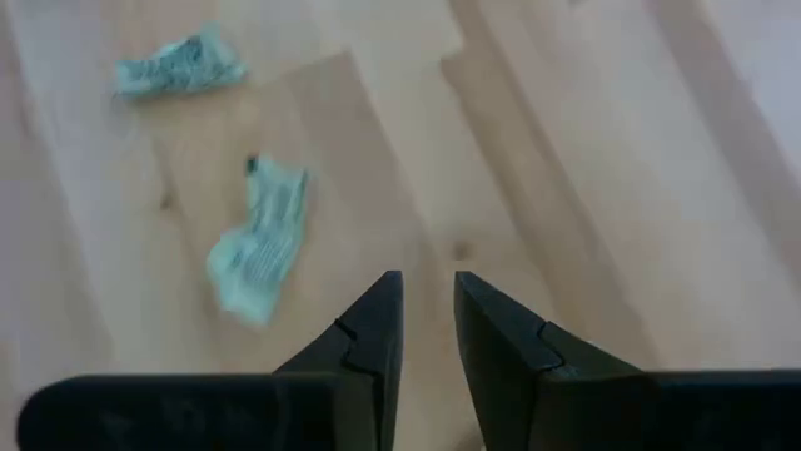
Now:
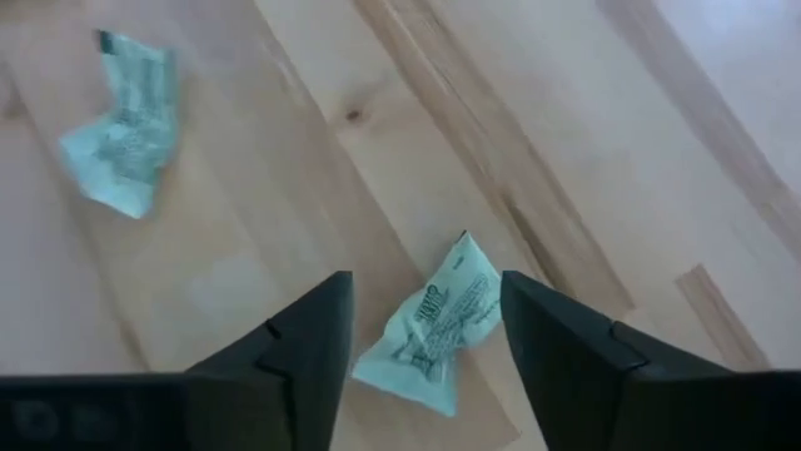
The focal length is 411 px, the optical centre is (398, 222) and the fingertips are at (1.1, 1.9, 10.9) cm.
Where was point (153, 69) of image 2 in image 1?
[287, 195]
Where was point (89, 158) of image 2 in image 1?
[225, 269]
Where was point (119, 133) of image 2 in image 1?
[250, 248]
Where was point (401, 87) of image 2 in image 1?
[509, 228]
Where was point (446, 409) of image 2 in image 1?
out of view
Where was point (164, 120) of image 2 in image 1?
[288, 238]
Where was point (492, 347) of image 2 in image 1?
out of view
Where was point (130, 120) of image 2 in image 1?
[261, 237]
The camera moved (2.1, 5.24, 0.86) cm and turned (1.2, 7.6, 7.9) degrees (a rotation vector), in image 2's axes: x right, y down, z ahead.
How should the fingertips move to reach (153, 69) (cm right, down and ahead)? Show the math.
Same point in image 1: (287, 195)
Lens distortion: small
With the camera's turn undone = (287, 195) rotated by (-1.2, -7.6, -7.9) degrees = (224, 223)
Parallax in y = 223 - 69 = 154 px
Pixels from centre = 223 - 222 = 1 px
Depth = (focal length * move down - pixels from centre * move ahead) / parallax = (411 * 5.24 - 1 * 0.86) / 154 = (2153.64 - 0.86) / 154 = 2152.78 / 154 = 14.0 cm
Right of the camera = (x - centre x) * depth / focal length = (153 - 398) * 14.0 / 411 = -8.3 cm
Down from the camera = (y - centre y) * depth / focal length = (69 - 222) * 14.0 / 411 = -5.2 cm
Offset = (right, down, depth) - fingertips = (-8.3, -5.2, 14.0) - (1.1, 1.9, 10.9) = (-9.4, -7.1, 3.1) cm
Is that point where the fingertips would close? no
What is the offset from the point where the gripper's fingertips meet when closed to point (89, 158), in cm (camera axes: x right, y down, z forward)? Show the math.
Same point in image 1: (225, 269)
Lens distortion: small
With the camera's turn undone = (225, 269) rotated by (-1.2, -7.6, -7.9) degrees = (166, 310)
Parallax in y = 310 - 158 = 152 px
Pixels from centre = 310 - 222 = 88 px
Depth = (focal length * move down - pixels from centre * move ahead) / parallax = (411 * 5.24 - 88 * 0.86) / 152 = (2153.64 - 75.68) / 152 = 2077.96 / 152 = 13.7 cm
Right of the camera ~ -10.5 cm
Down from the camera ~ -2.2 cm
Offset = (right, down, depth) - fingertips = (-10.5, -2.2, 13.7) - (1.1, 1.9, 10.9) = (-11.6, -4.1, 2.8) cm
Is that point where the fingertips would close? no
